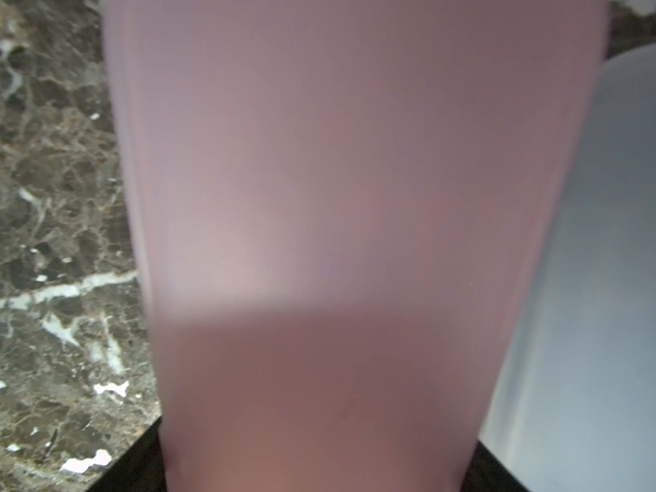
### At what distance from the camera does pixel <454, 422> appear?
9.9 centimeters

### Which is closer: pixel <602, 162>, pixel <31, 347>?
pixel <602, 162>

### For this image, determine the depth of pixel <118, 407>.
11.9 centimeters

